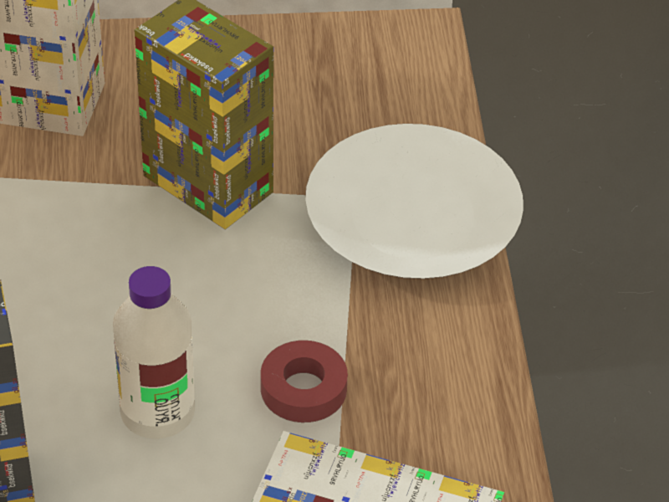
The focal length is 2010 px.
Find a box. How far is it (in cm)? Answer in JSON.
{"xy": [206, 110], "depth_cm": 159.3}
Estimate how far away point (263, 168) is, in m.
1.672
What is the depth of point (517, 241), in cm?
262.2
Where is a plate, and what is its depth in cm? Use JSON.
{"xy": [414, 201], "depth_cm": 169.8}
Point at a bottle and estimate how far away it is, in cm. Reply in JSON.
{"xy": [154, 356], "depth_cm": 145.3}
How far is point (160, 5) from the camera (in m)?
1.985
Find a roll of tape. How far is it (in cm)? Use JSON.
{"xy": [303, 399], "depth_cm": 152.8}
